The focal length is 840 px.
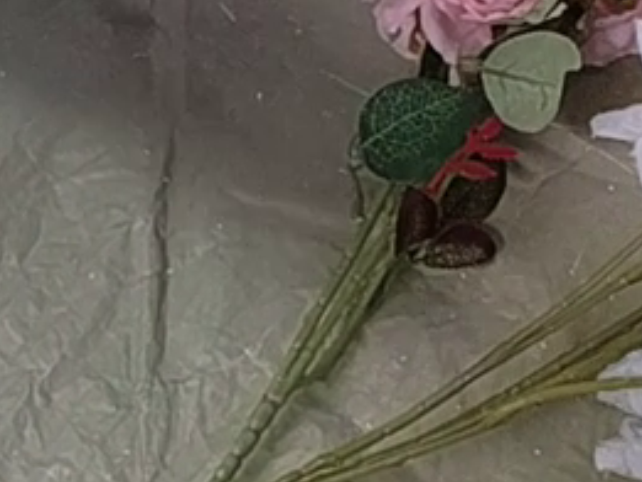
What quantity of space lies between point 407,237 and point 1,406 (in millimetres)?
155

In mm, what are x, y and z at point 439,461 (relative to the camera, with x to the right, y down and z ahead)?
(35, 62, 233)

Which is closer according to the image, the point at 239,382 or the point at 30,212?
the point at 239,382

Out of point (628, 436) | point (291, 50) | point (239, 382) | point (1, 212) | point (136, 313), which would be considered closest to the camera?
point (628, 436)

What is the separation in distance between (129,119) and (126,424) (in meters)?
0.13

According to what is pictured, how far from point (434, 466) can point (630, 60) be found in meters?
0.17

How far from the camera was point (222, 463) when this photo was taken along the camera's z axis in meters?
0.25

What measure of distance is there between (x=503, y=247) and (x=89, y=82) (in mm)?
188

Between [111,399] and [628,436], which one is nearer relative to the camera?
[628,436]

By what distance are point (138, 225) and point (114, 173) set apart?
0.094 feet

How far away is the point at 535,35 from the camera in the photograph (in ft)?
0.81

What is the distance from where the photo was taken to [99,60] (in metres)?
0.35

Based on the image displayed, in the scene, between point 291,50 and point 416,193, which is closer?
point 416,193

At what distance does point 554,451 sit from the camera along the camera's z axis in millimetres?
226

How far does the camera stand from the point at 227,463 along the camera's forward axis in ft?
0.81

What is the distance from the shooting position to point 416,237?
0.26m

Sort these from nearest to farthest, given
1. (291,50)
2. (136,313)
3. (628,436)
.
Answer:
(628,436) < (136,313) < (291,50)

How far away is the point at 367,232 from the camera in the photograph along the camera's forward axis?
27.1 cm

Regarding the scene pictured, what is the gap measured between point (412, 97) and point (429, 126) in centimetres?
1.1

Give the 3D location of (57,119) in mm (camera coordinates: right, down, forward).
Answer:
(-109, -52, 337)

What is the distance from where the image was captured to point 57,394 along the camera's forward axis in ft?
0.92

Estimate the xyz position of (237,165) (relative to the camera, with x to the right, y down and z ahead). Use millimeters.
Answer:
(-32, -28, 317)

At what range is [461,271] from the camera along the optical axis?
267mm
